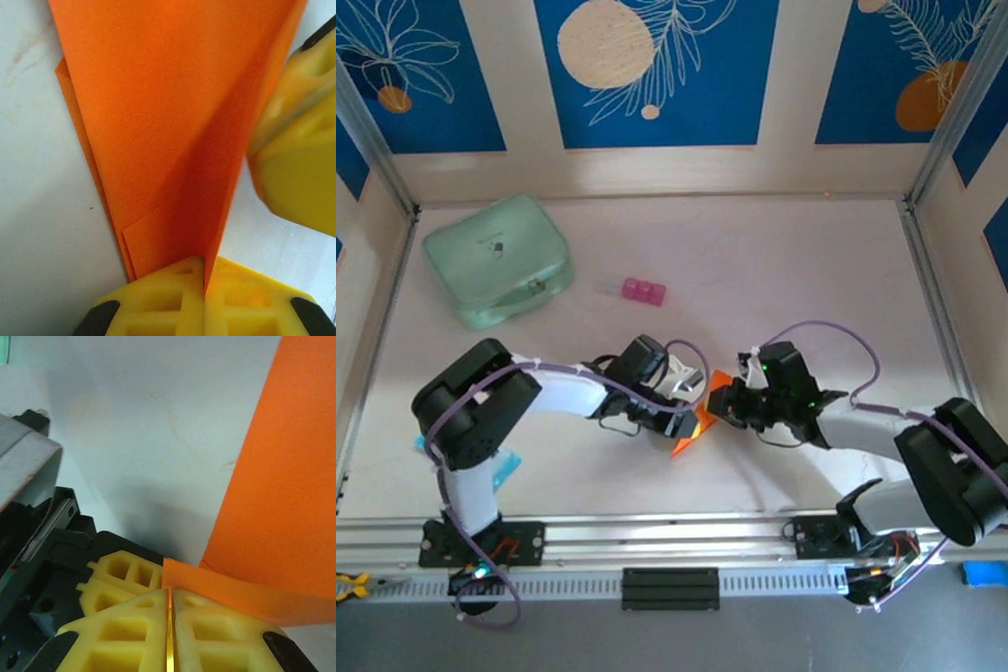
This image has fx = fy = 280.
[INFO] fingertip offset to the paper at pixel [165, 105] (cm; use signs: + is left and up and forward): [1.2, 5.3, 1.3]
